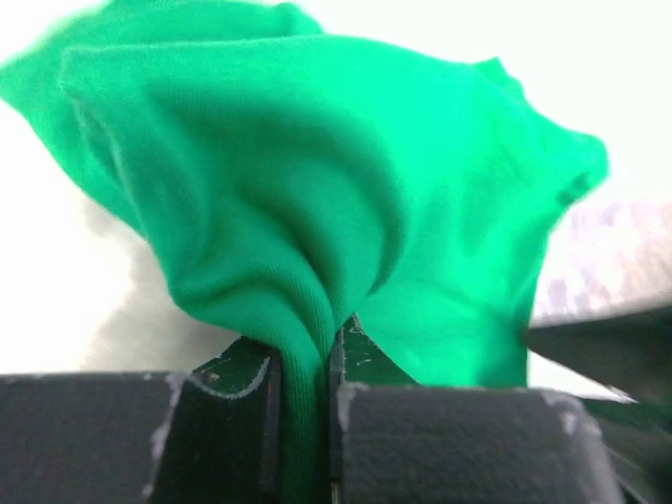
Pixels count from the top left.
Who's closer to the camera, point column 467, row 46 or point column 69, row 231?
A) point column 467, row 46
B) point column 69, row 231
B
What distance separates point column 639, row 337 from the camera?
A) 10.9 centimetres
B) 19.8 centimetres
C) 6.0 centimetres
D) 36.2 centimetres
B
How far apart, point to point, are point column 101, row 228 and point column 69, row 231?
1.0 centimetres
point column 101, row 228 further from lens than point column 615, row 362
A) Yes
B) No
B
